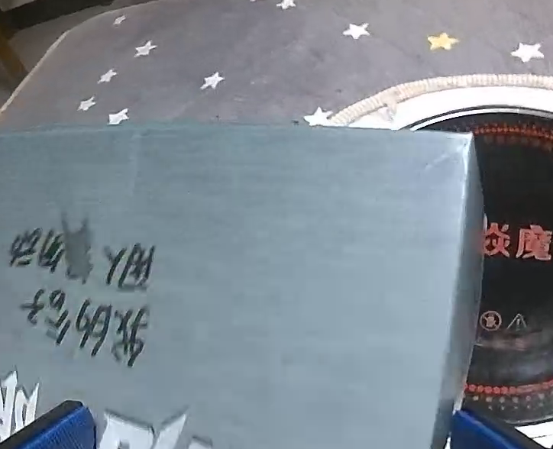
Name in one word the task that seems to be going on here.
Grasping
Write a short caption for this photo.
Grey box with handwriting on a starry tablecloth
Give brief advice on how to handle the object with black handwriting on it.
Grip both sides evenly and keep it level
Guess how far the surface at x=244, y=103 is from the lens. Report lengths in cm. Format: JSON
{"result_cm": 48.5}
